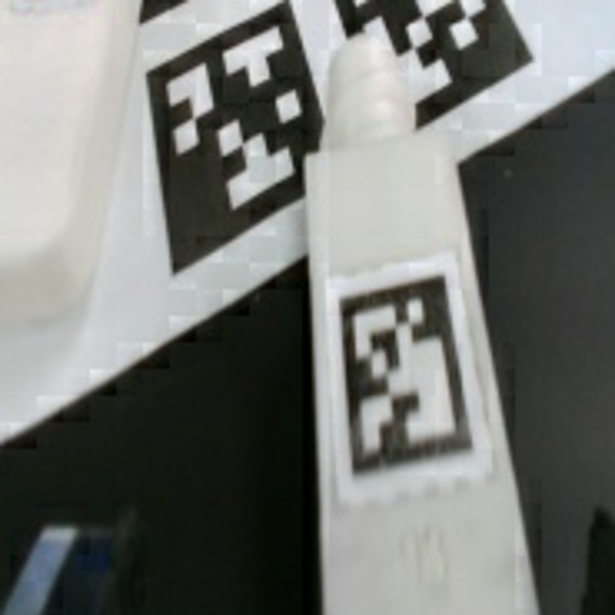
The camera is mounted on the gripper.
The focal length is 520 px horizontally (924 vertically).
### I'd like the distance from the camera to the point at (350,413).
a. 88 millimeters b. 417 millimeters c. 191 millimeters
a. 88 millimeters

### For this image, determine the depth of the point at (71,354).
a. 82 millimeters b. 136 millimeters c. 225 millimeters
b. 136 millimeters

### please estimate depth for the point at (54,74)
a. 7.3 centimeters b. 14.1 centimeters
b. 14.1 centimeters

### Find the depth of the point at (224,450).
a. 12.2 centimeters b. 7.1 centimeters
a. 12.2 centimeters

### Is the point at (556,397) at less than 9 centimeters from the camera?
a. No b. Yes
a. No

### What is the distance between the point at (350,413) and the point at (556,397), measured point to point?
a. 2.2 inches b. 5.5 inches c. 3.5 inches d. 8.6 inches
a. 2.2 inches

